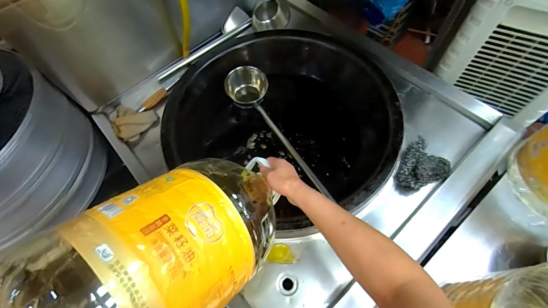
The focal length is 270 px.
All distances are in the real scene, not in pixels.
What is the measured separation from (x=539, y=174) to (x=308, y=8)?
0.983 meters

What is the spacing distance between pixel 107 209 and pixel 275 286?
45.5cm

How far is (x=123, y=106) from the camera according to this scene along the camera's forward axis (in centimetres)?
95.4

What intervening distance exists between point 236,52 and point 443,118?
29.11 inches

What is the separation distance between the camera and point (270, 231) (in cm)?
54.7

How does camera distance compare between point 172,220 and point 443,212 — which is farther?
point 443,212

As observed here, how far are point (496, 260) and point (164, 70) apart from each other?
1144 mm

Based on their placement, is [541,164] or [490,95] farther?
[490,95]

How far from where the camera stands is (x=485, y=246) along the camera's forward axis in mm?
706

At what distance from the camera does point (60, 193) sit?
752mm

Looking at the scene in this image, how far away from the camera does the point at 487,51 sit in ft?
2.684

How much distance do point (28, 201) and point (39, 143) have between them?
148mm

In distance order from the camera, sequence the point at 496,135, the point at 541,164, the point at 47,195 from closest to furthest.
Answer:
the point at 541,164 → the point at 47,195 → the point at 496,135

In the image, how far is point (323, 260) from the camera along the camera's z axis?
0.719 meters

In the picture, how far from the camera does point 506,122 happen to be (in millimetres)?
795

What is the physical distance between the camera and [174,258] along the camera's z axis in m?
0.374

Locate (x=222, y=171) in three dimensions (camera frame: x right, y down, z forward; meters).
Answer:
(-0.098, 0.033, 0.524)

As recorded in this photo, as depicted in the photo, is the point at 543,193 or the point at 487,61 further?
the point at 487,61

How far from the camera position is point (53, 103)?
739mm

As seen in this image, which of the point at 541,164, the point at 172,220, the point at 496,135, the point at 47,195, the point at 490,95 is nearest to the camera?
the point at 172,220

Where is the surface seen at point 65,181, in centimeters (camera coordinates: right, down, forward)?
(-57.6, 7.5, 75.5)

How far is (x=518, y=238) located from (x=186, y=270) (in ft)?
2.606

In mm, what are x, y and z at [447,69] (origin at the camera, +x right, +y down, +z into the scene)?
(576, -282, 907)
